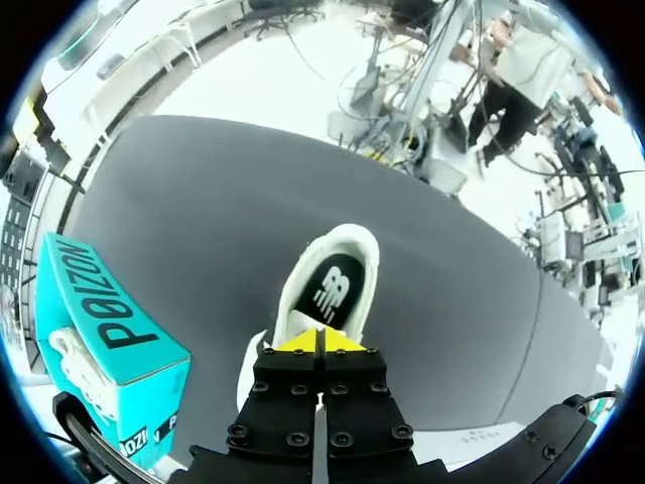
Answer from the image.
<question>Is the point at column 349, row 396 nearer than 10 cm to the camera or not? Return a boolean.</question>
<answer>true</answer>
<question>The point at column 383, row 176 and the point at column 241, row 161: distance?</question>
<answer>236 mm</answer>
